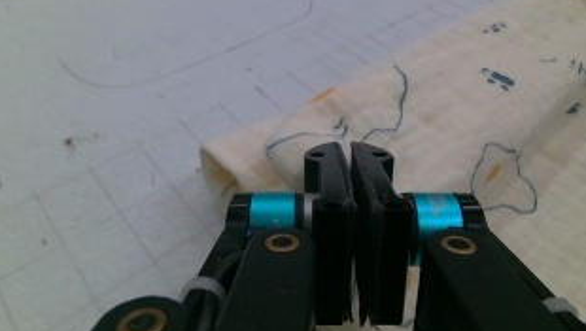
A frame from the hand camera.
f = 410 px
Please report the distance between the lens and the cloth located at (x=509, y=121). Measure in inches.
6.9
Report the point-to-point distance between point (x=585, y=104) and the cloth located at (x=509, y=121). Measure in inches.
2.6
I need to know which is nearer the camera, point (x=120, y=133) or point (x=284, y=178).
point (x=284, y=178)
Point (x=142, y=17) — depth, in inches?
8.8
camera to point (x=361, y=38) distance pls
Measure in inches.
9.0
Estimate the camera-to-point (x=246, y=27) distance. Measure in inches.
8.9
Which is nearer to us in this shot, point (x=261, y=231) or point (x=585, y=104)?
point (x=261, y=231)
